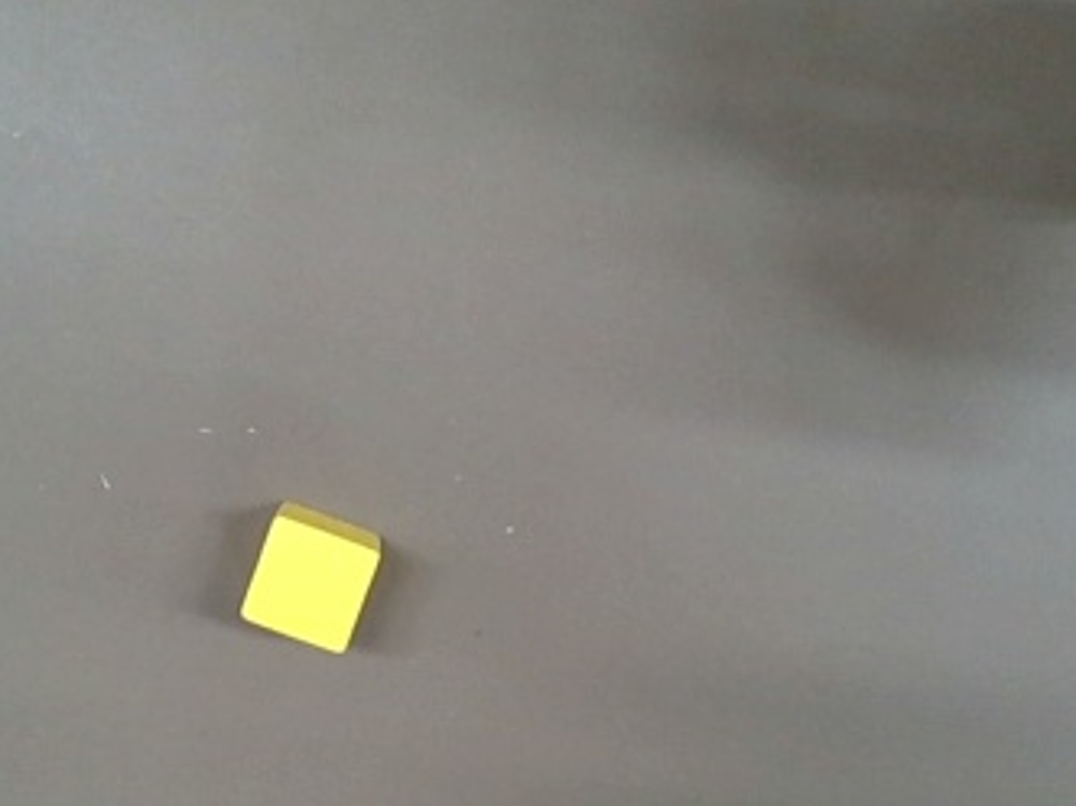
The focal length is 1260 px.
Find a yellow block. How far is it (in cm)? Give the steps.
Location: (316, 570)
Edges: (293, 636), (332, 518)
Span in the image = √((332 - 293)² + (636 - 518)²) = 124 px
Actual span ≈ 5.5 cm
Distance = focal length × actual span / span in the image = 1260 × 5.5 / 124 = 55.9 cm
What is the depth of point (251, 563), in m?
0.605
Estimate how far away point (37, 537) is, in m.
0.602
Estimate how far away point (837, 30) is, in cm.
56.9
